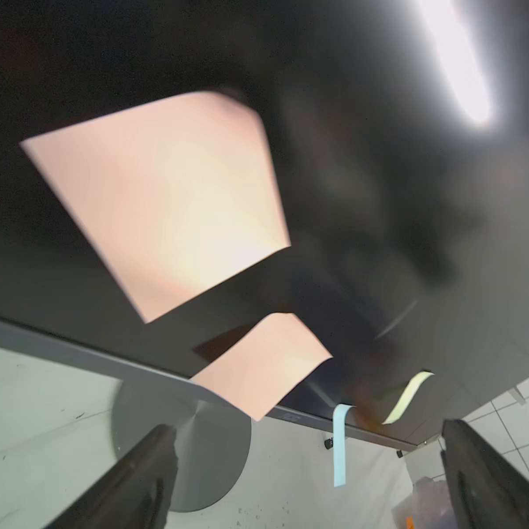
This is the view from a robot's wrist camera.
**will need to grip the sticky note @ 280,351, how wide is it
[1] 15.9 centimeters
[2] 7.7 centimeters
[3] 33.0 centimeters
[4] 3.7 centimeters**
[2] 7.7 centimeters

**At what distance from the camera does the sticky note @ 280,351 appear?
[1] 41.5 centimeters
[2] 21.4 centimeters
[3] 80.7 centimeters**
[2] 21.4 centimeters

